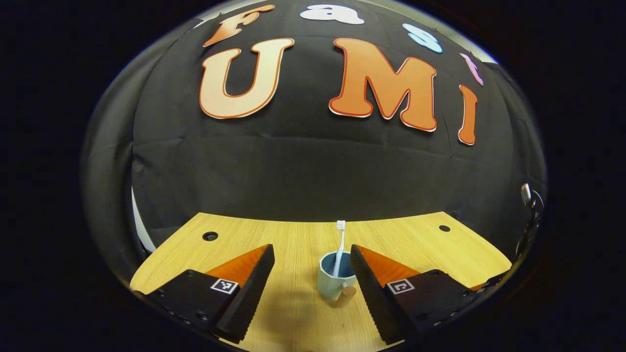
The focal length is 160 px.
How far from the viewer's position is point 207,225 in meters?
0.46

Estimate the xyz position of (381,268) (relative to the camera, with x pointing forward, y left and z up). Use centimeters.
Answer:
(9.2, -5.2, -7.7)

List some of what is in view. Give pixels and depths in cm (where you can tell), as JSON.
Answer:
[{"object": "desk", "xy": [293, 313]}, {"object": "toothbrush", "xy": [338, 262], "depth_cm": 26.5}]

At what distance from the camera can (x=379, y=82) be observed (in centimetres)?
33.6

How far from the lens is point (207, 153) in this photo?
0.43 meters

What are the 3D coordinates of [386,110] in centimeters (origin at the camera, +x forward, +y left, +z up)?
(37.7, -21.3, 22.7)

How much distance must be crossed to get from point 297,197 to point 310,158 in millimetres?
156

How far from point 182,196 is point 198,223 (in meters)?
0.16

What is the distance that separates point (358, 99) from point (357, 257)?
419mm

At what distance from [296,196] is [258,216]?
0.585ft

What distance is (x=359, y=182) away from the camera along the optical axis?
487 millimetres

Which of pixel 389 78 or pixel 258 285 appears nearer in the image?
pixel 258 285

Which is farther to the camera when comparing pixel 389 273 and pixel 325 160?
pixel 325 160

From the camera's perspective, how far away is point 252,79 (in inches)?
12.98

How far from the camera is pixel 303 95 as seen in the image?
361 mm

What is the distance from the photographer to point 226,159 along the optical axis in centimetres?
43.9

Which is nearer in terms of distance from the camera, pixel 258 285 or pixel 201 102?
pixel 258 285

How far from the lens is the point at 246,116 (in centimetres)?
38.2
